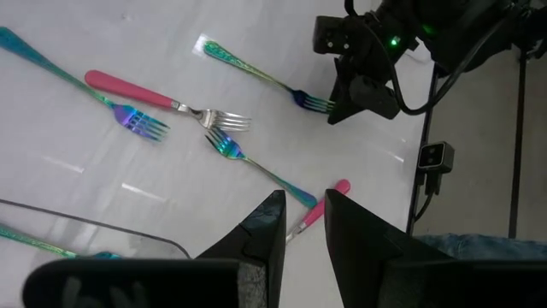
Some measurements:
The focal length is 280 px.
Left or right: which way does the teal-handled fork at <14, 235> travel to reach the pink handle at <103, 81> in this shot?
right
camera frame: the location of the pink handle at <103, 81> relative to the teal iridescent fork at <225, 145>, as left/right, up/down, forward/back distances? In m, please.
0.131 to the left, 0.070 up, 0.039 back
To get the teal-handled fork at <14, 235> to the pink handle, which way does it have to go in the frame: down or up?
up
